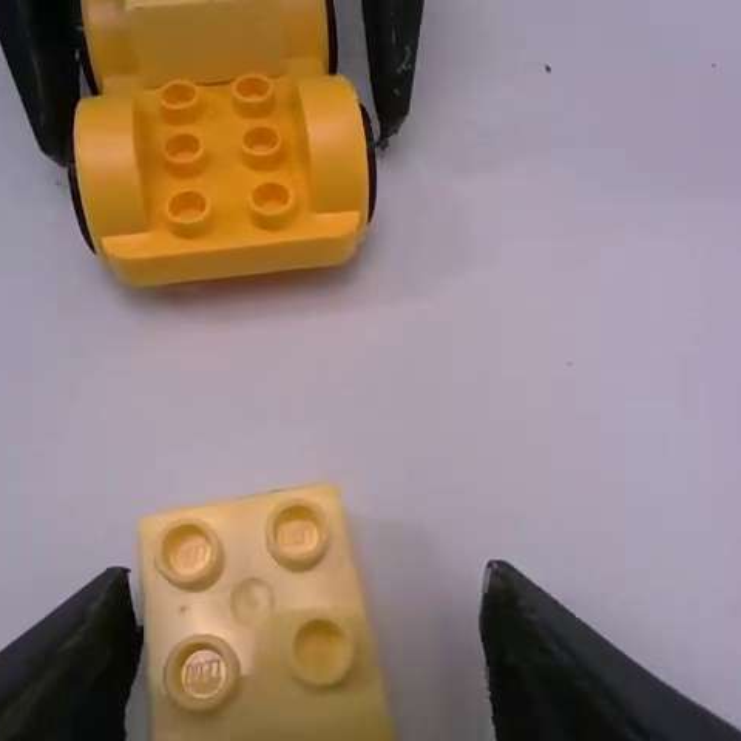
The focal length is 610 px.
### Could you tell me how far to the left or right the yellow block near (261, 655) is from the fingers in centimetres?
0.7 centimeters to the left

